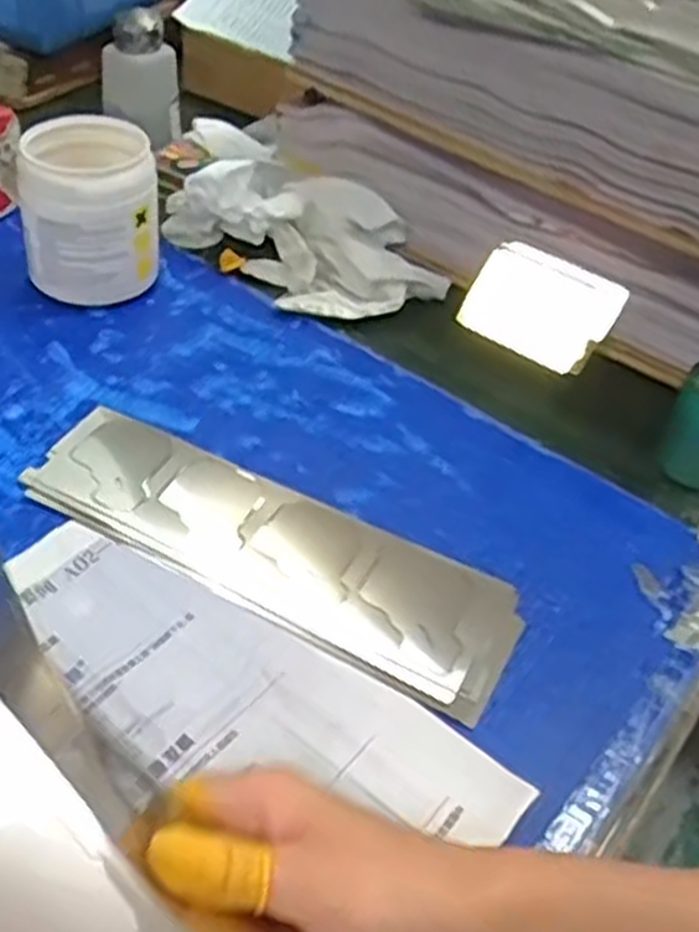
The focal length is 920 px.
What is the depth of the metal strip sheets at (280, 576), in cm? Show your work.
Edges: (65, 435), (504, 669)
Physical span ≈ 27.7 cm
Span in the image = sqrt((504 - 65)^2 + (669 - 435)^2) = 497 px
Depth = focal length * physical span / span in the image = 920 * 27.7 / 497 = 51.3 cm
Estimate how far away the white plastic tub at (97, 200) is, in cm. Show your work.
Edges: (88, 114), (88, 307)
Physical span ≈ 13.9 cm
Span in the image = 307 - 114 = 193 px
Depth = focal length * physical span / span in the image = 920 * 13.9 / 193 = 66.3 cm
